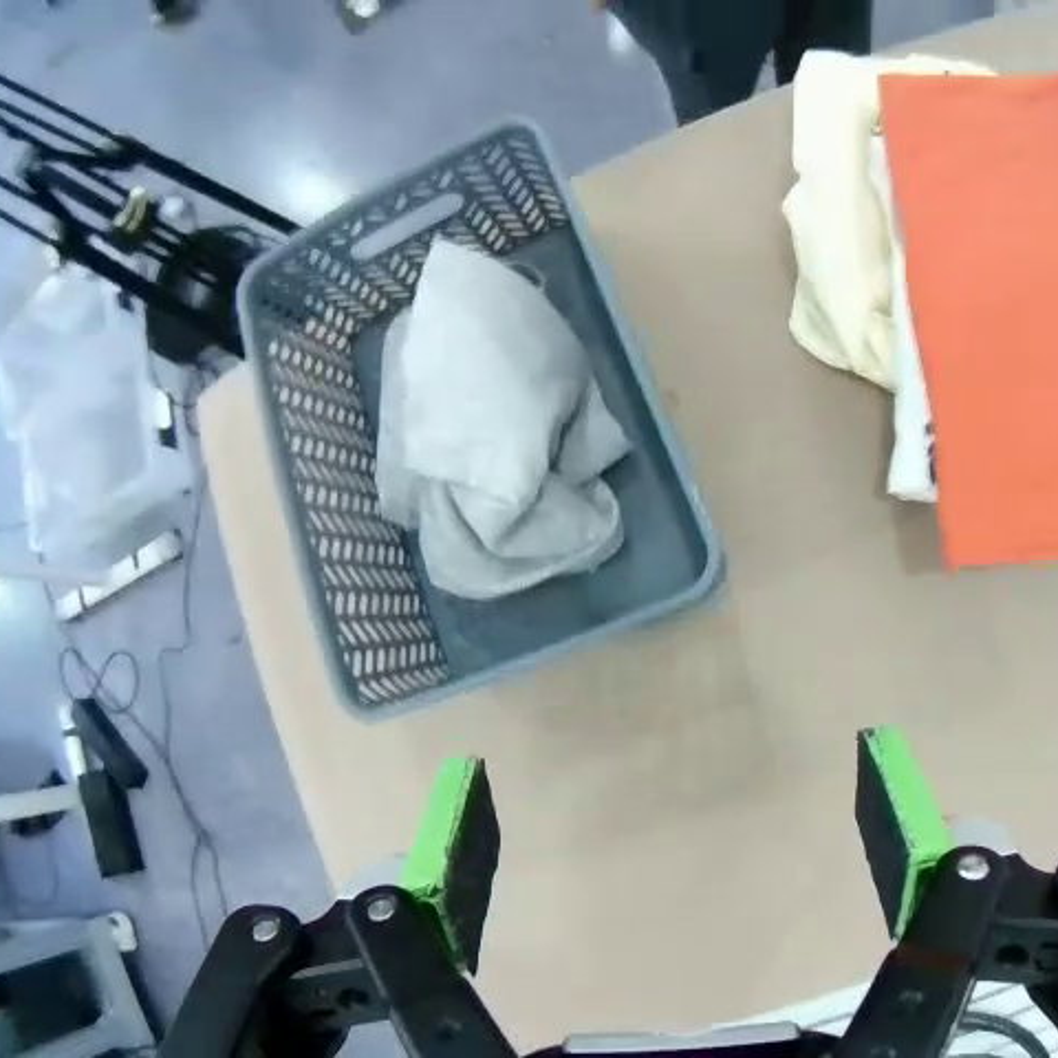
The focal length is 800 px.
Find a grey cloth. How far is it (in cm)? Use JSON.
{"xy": [497, 439], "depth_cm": 42.3}
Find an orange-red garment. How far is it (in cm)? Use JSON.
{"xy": [1050, 281], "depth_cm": 37.0}
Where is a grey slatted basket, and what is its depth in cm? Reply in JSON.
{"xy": [408, 644], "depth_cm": 49.3}
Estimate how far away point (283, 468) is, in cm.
43.6
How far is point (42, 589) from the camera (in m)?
1.792
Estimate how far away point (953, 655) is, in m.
0.458
